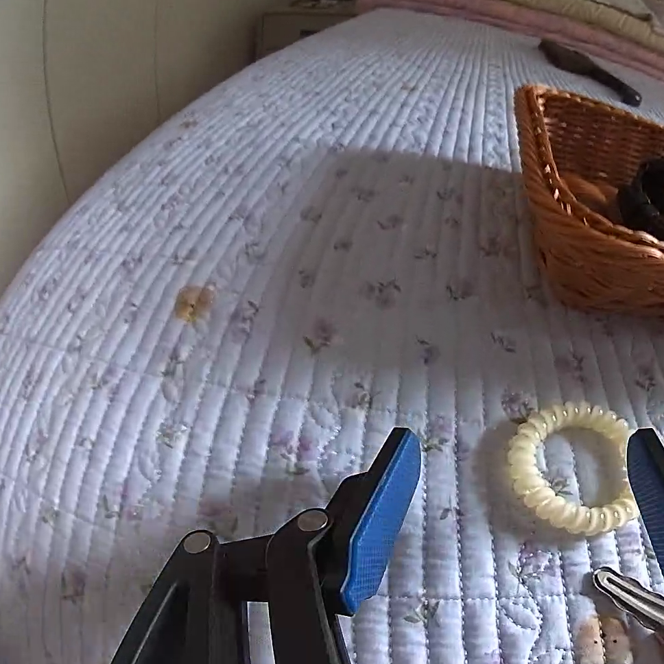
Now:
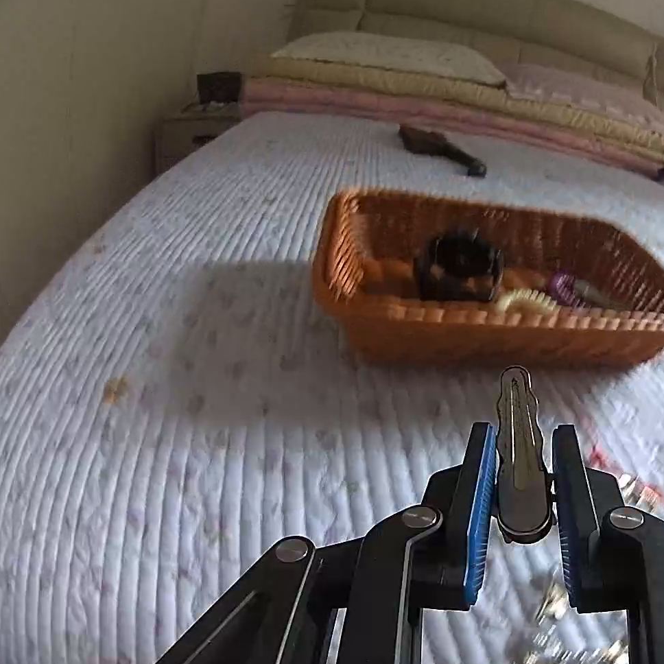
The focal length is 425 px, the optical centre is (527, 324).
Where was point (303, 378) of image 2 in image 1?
[479, 313]
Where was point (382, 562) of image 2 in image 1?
on the gripper
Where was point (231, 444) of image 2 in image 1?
[374, 403]
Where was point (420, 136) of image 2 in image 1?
[565, 53]
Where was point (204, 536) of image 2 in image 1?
hidden
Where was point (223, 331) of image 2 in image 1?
[359, 234]
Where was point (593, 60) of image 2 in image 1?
out of view
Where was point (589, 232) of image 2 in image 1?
out of view
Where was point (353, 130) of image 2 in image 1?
[489, 37]
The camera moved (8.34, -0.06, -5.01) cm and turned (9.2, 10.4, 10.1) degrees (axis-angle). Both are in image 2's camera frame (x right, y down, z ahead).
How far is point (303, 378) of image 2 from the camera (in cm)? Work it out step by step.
Match in image 1: (479, 313)
Lens distortion: too large to triangulate
Depth ≈ 23.3 cm
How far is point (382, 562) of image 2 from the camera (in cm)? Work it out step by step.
Match in image 1: it moves with the camera, so can't triangulate
Depth ≈ 6.4 cm
